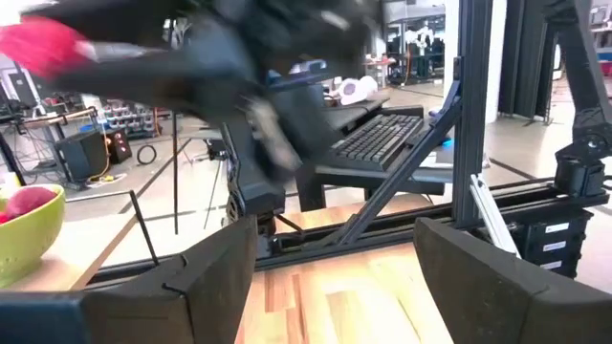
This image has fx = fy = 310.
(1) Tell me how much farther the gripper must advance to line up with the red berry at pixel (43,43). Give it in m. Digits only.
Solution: 0.03
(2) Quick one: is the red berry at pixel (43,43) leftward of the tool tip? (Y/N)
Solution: Y
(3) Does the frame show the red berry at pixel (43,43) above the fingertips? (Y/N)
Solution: Y
